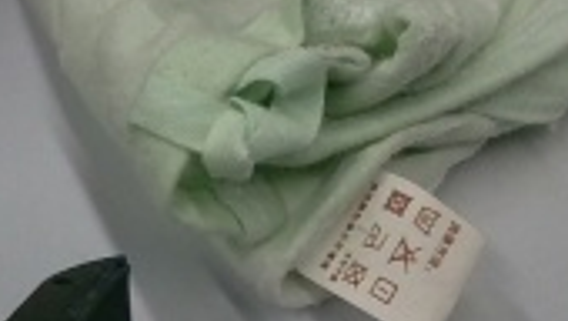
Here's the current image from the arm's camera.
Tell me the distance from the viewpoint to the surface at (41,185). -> Estimated at 145 mm.
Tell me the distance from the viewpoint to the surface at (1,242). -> Estimated at 138 mm.
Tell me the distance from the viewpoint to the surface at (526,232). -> Estimated at 133 mm.
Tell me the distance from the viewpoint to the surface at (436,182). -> Estimated at 134 mm.
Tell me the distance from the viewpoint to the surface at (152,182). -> Estimated at 114 mm.
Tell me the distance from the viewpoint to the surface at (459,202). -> Estimated at 138 mm.
